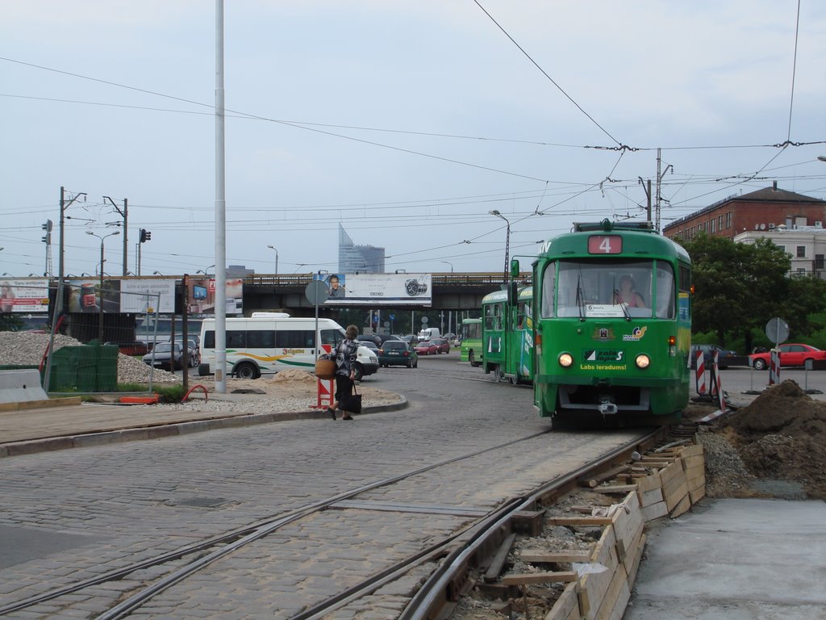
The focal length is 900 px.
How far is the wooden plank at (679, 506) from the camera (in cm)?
986.7
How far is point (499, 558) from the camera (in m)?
5.773
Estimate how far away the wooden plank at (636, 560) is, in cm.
696.5
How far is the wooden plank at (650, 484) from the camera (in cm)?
889.8
